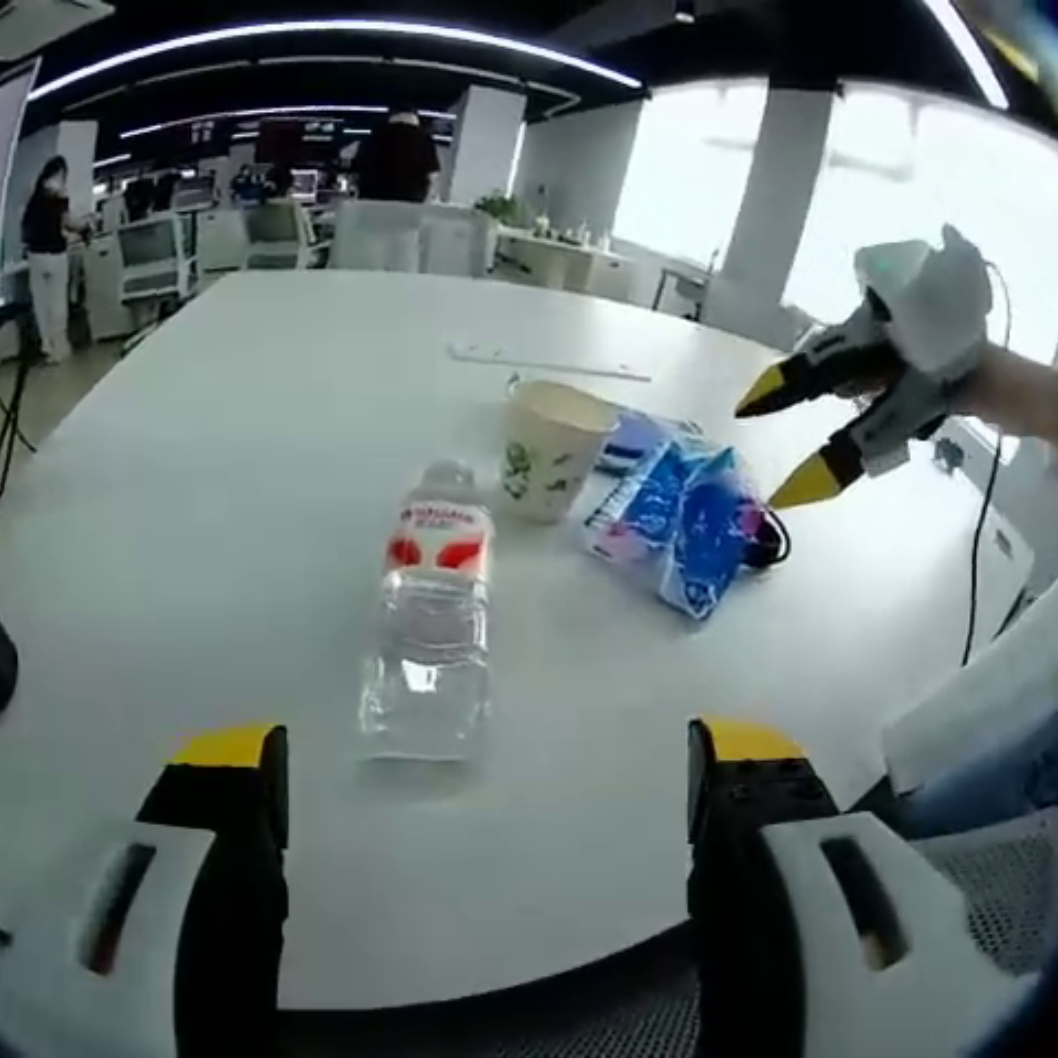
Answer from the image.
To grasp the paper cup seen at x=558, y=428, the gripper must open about 6.1 centimeters.
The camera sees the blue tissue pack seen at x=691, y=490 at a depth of 30.8 centimeters.
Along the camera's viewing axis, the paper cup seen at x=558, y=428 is 27.0 centimeters out.
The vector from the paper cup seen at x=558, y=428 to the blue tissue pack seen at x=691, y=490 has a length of 11.4 centimeters.
